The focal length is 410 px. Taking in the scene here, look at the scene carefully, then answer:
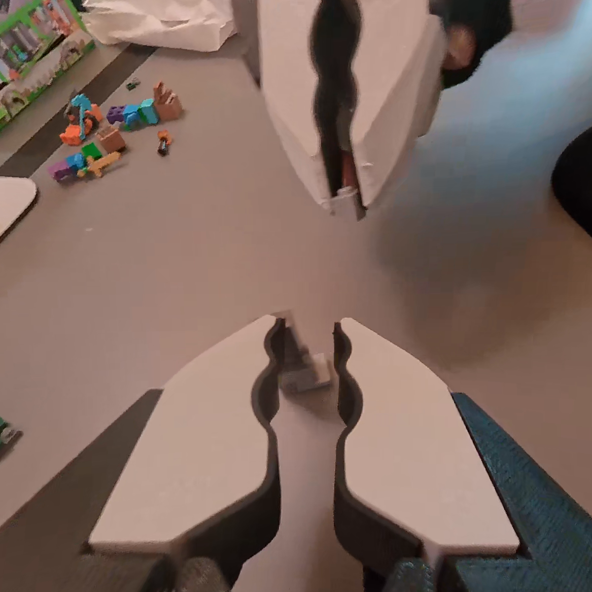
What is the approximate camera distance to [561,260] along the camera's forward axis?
8.19 inches

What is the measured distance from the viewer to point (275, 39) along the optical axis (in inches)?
6.47

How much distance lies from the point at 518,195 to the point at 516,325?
0.09 metres

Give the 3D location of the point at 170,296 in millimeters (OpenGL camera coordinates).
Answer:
(-76, -3, -253)

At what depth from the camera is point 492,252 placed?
22.1 centimetres

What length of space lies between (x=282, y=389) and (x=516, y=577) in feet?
0.49

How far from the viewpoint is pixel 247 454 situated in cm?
7.4

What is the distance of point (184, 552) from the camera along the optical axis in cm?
5.8

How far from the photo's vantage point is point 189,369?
0.10 meters

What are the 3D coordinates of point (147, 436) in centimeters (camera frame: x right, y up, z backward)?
(-2.9, -2.8, -7.9)

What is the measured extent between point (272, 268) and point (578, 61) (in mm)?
269

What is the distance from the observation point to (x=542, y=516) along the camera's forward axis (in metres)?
0.06

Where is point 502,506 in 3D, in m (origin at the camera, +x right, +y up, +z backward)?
(0.035, -0.036, -0.063)

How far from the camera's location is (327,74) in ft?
0.53

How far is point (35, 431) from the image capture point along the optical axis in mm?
212
